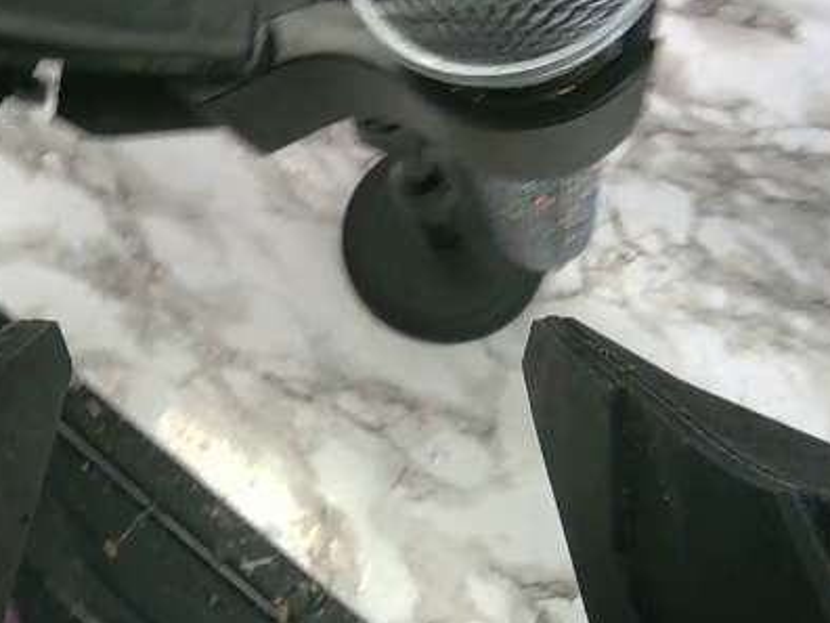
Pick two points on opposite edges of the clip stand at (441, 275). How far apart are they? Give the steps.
Real size ≈ 10.9 cm
Edge pixels: (365, 175), (487, 335)
Apparent size = √((487 − 365)² + (335 − 175)²) = 201 px
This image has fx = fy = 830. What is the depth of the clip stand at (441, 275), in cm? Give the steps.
Distance = focal length × real size / apparent size = 830 × 10.9 / 201 = 45.0 cm
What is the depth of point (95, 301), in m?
0.482
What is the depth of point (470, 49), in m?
0.164
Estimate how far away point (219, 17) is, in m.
0.164
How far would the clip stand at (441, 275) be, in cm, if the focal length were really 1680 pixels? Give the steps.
Distance = focal length × real size / apparent size = 1680 × 10.9 / 201 = 91.1 cm
